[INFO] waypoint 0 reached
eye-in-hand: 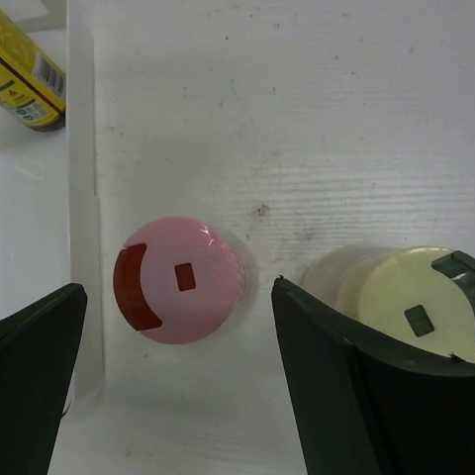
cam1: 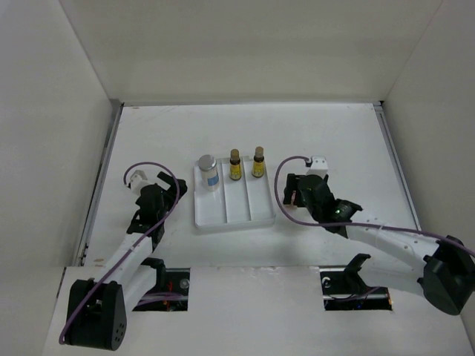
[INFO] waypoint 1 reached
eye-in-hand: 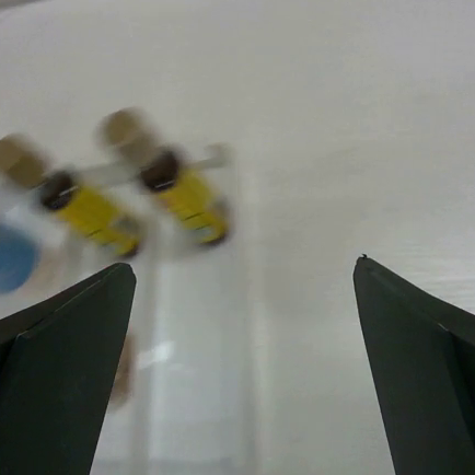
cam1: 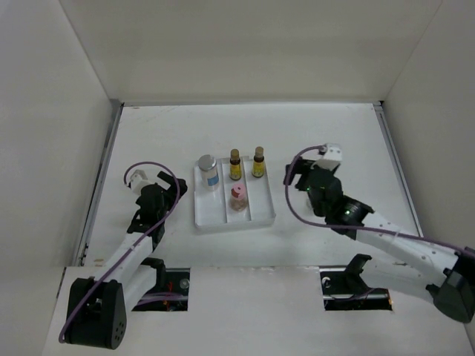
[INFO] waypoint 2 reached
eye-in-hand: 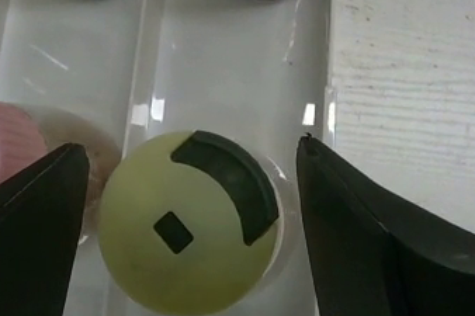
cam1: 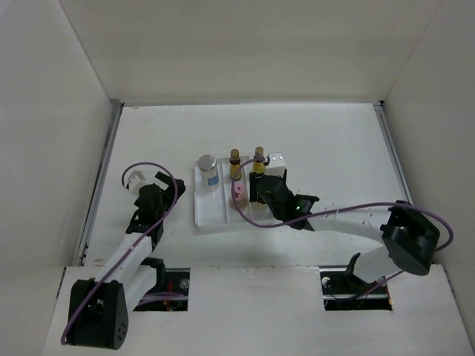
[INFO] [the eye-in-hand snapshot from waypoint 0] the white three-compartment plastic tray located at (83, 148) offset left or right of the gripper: Left: 6.3 cm
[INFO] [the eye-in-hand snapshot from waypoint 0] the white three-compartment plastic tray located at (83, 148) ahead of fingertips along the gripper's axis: 12.5 cm
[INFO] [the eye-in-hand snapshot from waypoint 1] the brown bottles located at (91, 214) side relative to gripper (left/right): Left
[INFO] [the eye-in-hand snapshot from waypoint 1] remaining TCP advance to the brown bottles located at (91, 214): 12.5 cm
